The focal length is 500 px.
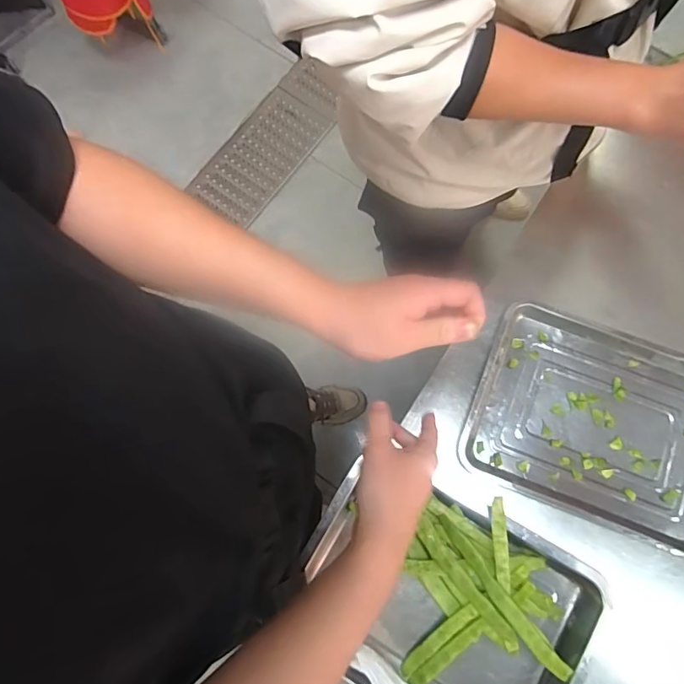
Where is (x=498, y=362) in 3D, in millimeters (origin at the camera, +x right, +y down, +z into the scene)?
(225, 28, 695)

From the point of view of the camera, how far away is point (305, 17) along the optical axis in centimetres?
39.5

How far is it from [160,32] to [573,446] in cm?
192.2

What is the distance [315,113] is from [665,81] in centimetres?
150.8

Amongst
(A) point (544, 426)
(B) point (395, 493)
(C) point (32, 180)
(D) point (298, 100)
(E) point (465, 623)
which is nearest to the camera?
(C) point (32, 180)

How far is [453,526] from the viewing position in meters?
0.619

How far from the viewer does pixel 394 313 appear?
39.0 cm

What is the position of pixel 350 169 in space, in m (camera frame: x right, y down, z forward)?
(0.035, -0.571, 1.642)

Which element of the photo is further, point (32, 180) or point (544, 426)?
point (544, 426)

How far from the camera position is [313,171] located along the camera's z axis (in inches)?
66.18

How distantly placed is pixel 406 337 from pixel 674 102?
1.023 feet

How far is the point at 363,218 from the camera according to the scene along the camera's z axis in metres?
1.615

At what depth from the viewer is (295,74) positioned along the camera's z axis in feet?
5.844

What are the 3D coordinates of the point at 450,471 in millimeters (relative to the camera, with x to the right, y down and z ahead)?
(144, 167, 641)

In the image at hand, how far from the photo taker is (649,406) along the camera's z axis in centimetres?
66.5

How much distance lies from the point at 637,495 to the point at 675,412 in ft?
0.420

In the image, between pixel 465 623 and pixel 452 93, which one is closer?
pixel 452 93

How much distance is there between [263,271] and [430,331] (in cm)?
14.2

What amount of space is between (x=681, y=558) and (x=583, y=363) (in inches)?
10.80

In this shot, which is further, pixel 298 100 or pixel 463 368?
pixel 298 100

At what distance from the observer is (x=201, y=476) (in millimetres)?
342

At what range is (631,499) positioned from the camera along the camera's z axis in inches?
25.04

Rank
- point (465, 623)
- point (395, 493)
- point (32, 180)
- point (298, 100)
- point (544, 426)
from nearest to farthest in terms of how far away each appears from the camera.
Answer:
point (32, 180) < point (395, 493) < point (465, 623) < point (544, 426) < point (298, 100)
